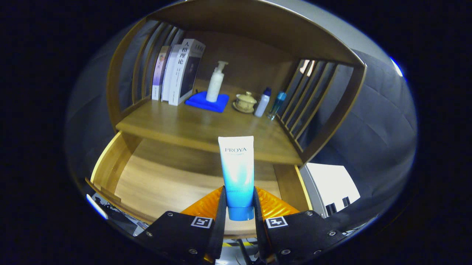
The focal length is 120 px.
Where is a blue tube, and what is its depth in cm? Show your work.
Pixel: (237, 172)
Endpoints: (223, 179), (254, 178)
Size in the image = sqrt((254 - 223)^2 + (179 - 178)^2) = 31 px
True size: about 3.4 cm
Distance = focal length * true size / size in the image = 120 * 3.4 / 31 = 13.2 cm
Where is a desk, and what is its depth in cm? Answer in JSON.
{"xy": [192, 127], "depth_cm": 29.2}
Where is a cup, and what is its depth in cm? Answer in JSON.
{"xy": [245, 102], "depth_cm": 41.0}
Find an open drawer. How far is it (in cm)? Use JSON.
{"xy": [155, 183], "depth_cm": 23.7}
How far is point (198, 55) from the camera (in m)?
0.319
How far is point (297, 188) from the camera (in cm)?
26.3
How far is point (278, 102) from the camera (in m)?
0.439
